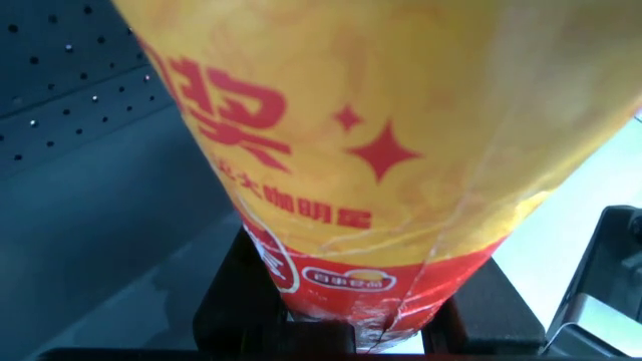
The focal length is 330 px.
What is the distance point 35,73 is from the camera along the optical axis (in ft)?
0.82

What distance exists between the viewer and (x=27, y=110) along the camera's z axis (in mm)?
261

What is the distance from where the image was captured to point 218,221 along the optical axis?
0.35 metres

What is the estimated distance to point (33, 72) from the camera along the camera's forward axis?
9.86 inches

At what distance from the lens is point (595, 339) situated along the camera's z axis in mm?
325

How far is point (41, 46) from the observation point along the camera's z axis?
0.803 feet

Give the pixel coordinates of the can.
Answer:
(382, 151)

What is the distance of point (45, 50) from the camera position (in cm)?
24.8
